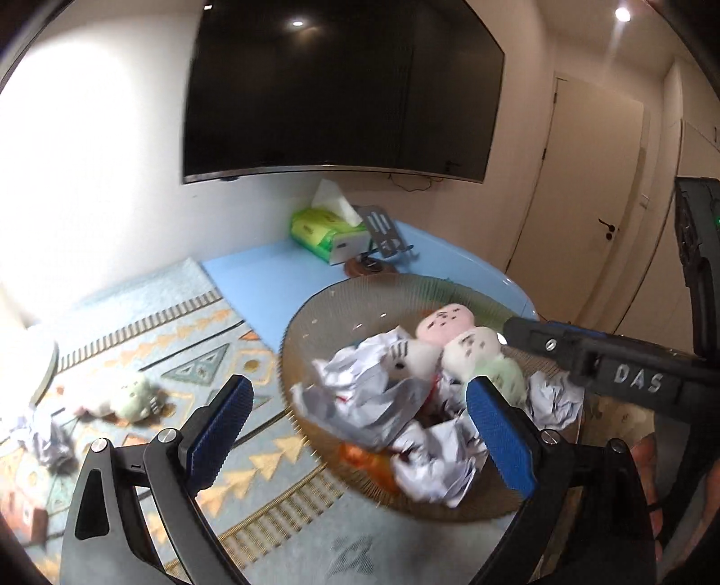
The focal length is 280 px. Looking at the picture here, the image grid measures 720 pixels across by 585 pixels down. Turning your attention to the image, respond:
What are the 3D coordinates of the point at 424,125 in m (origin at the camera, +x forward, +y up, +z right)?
(0.495, 0.375, 0.144)

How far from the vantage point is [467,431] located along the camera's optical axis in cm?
16.4

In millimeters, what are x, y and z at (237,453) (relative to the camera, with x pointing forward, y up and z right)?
(183, -123, -96)

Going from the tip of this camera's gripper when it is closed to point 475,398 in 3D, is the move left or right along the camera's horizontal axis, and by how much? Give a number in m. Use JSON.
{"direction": "right", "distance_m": 0.048}

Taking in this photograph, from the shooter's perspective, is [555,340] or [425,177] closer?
[555,340]

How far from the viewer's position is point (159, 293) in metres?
0.323

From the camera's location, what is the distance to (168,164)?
0.954ft

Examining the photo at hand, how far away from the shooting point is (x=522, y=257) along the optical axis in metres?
2.082

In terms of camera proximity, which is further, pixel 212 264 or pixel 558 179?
pixel 558 179

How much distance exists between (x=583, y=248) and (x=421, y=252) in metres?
2.063

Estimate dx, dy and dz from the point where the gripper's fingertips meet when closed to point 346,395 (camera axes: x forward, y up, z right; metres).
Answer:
(0.054, -0.031, -0.007)

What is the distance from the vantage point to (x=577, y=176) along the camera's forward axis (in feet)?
4.828

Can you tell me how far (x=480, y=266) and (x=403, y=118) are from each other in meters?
0.317

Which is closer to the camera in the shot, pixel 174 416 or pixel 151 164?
pixel 174 416

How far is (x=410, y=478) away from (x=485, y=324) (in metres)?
0.214

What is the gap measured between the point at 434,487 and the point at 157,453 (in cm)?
14.6

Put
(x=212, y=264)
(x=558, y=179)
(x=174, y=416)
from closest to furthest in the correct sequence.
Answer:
(x=174, y=416)
(x=212, y=264)
(x=558, y=179)

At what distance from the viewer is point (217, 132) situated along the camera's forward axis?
23.9cm

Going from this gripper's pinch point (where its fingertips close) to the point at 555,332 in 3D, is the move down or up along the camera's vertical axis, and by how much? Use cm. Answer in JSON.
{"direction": "up", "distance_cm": 1.9}

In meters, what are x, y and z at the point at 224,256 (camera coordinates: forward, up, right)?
(0.436, 0.075, -0.229)

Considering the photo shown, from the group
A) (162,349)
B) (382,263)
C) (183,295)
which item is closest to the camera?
(162,349)

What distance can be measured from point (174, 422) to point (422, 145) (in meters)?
0.637

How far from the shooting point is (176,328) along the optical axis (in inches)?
11.04

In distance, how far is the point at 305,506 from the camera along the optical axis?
15.9 centimetres

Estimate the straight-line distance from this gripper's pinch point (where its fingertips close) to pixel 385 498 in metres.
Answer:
0.085

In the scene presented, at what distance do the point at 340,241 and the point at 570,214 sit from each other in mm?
2151

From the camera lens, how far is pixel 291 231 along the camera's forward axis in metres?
0.519
